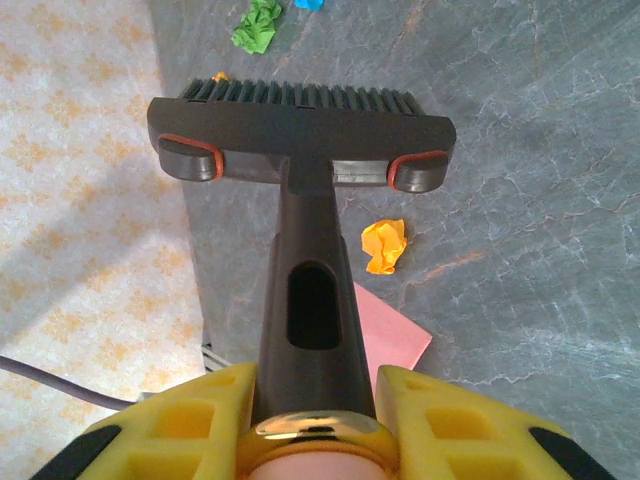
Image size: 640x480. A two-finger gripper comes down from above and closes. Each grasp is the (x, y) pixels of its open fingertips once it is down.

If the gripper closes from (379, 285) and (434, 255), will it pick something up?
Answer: No

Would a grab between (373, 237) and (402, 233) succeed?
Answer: No

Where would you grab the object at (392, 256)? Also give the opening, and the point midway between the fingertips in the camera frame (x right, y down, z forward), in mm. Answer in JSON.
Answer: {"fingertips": [[379, 208], [400, 284]], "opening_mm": 64, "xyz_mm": [54, 8, 320]}

